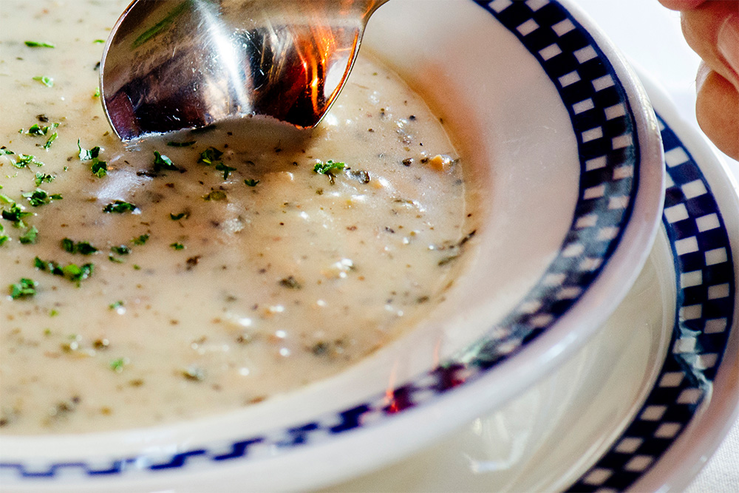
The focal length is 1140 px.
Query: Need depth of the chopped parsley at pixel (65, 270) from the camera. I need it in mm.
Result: 194
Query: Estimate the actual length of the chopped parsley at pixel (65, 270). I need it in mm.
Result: 10
